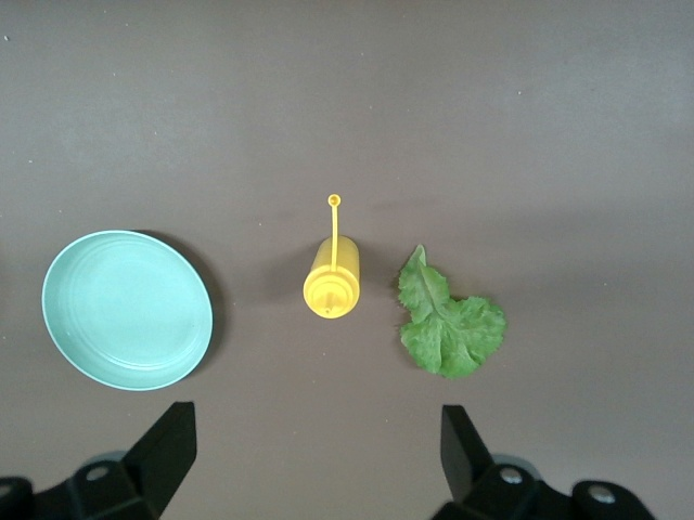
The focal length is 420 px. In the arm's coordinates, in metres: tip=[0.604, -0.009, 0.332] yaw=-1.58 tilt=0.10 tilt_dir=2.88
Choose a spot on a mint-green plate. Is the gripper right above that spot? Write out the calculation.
Mint-green plate: pixel (128, 309)
Where the gripper would land: (339, 289)
Offset right in the picture: about -0.260 m
Offset up in the picture: about -0.065 m
Picture right, in the arm's axes = (cos(yaw), sin(yaw)) = (cos(-1.58), sin(-1.58)) = (-0.009, -1.000)
Picture up, in the arm's axes = (-sin(yaw), cos(yaw)) = (1.000, -0.009)
Move = offset right * picture right + offset up * picture up = -0.260 * (-0.009, -1.000) + (-0.065) * (1.000, -0.009) = (-0.063, 0.261) m
New position = tip + move = (0.604, -0.009) + (-0.063, 0.261) = (0.541, 0.252) m
Length of the move = sqrt((-0.063)^2 + 0.261^2) = 0.268 m
Lined up (within 0.02 m)? 0.268 >= 0.02, so no
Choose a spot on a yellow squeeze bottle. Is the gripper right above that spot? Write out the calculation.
Yellow squeeze bottle: pixel (331, 286)
Where the gripper would land: (339, 289)
Offset right in the picture: about -0.006 m
Offset up in the picture: about 0.003 m
Picture right, in the arm's axes = (cos(yaw), sin(yaw)) = (cos(-1.58), sin(-1.58)) = (-0.009, -1.000)
Picture up, in the arm's axes = (-sin(yaw), cos(yaw)) = (1.000, -0.009)
Move = offset right * picture right + offset up * picture up = -0.006 * (-0.009, -1.000) + 0.003 * (1.000, -0.009) = (0.003, 0.006) m
New position = tip + move = (0.604, -0.009) + (0.003, 0.006) = (0.607, -0.003) m
Length of the move = sqrt(0.003^2 + 0.006^2) = 0.007 m
Lined up (within 0.02 m)? 0.007 < 0.02, so yes
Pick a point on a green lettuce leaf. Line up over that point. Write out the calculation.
Green lettuce leaf: pixel (449, 338)
Where the gripper would land: (339, 289)
Offset right in the picture: about 0.125 m
Offset up in the picture: about -0.102 m
Picture right, in the arm's axes = (cos(yaw), sin(yaw)) = (cos(-1.58), sin(-1.58)) = (-0.009, -1.000)
Picture up, in the arm's axes = (-sin(yaw), cos(yaw)) = (1.000, -0.009)
Move = offset right * picture right + offset up * picture up = 0.125 * (-0.009, -1.000) + (-0.102) * (1.000, -0.009) = (-0.103, -0.124) m
New position = tip + move = (0.604, -0.009) + (-0.103, -0.124) = (0.501, -0.133) m
Length of the move = sqrt((-0.103)^2 + (-0.124)^2) = 0.161 m
Lined up before the move (within 0.02 m)? 0.161 >= 0.02, so no
